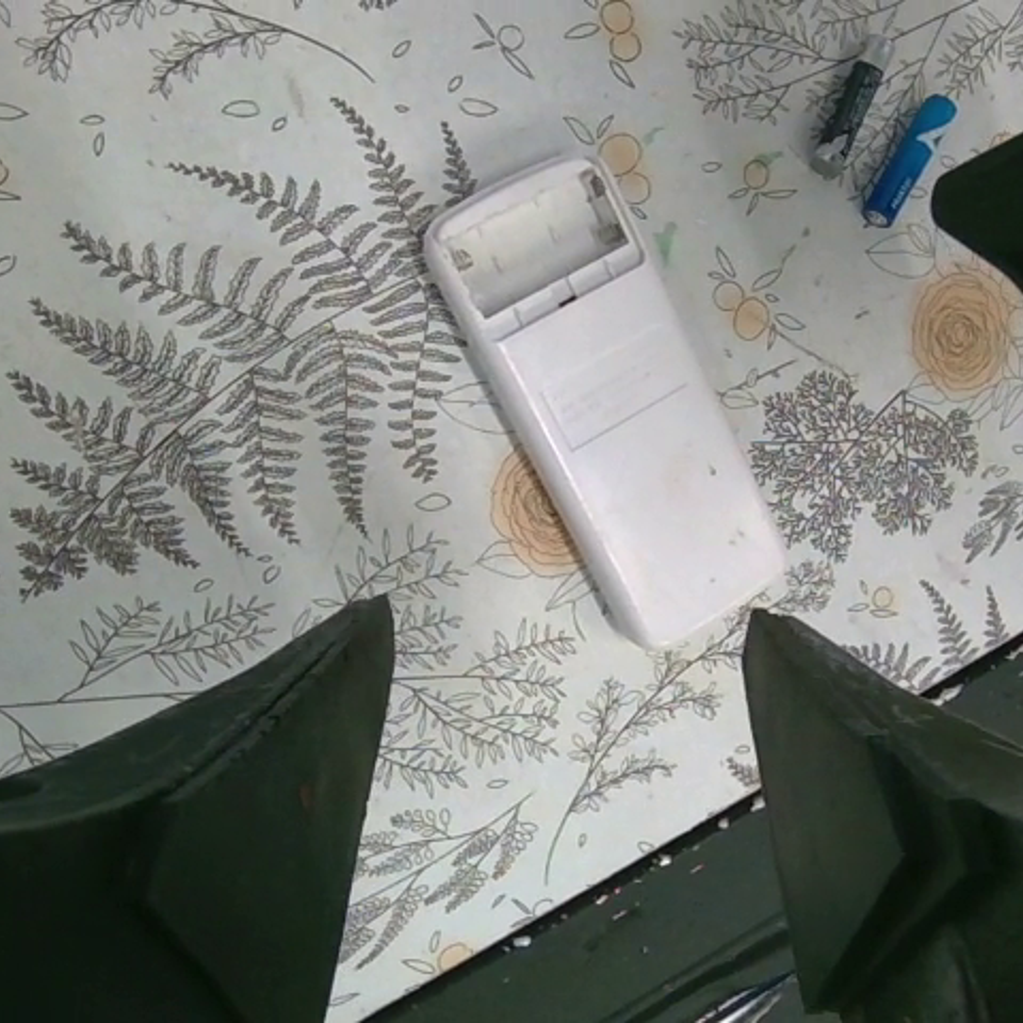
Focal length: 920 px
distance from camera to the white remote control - 24 centimeters
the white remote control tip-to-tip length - 13 centimeters
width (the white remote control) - 5 centimeters
